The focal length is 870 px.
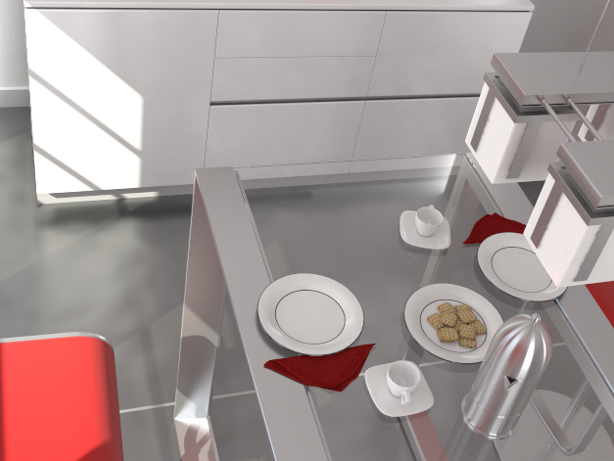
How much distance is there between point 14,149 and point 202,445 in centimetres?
156

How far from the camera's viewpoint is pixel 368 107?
3329mm

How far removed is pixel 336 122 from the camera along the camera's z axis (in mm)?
3339

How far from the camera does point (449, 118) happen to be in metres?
3.49

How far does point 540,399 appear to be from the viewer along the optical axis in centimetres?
169

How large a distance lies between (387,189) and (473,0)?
1366 mm

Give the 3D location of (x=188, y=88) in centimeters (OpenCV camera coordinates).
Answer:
(-41, -50, 305)

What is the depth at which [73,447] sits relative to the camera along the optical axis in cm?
177

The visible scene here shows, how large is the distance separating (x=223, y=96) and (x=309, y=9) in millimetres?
441

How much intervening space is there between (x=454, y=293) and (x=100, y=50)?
1.58 m

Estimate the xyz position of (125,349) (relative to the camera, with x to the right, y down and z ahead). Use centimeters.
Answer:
(-59, 39, 287)

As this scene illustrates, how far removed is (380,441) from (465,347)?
0.99 ft

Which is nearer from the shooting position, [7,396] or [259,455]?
[7,396]

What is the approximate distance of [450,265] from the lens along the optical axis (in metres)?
1.92

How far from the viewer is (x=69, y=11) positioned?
273 cm

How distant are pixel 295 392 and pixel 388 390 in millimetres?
176

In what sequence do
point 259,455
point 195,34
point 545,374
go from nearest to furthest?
point 545,374
point 259,455
point 195,34

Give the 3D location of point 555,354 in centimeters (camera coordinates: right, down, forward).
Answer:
(51, 26, 178)

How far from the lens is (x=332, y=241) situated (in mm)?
1926

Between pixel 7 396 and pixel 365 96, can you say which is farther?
pixel 365 96

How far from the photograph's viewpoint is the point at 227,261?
183 centimetres

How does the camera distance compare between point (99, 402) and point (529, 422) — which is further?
point (99, 402)

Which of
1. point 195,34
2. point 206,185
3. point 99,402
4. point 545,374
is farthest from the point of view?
point 195,34
